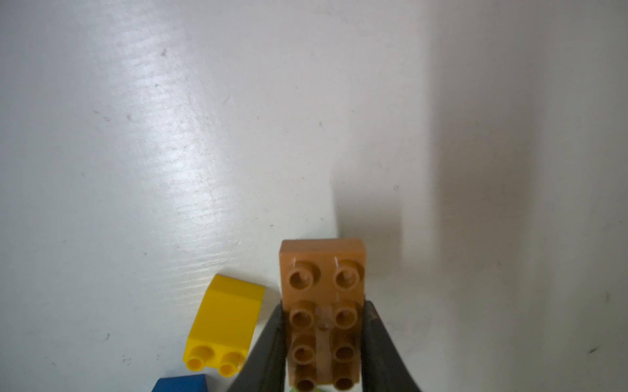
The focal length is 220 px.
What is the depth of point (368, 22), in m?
0.105
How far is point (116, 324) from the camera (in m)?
0.139
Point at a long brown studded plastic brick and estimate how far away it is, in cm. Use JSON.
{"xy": [321, 266], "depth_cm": 8.3}
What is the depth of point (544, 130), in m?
0.133
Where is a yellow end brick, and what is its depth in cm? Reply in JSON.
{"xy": [223, 327], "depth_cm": 11.8}
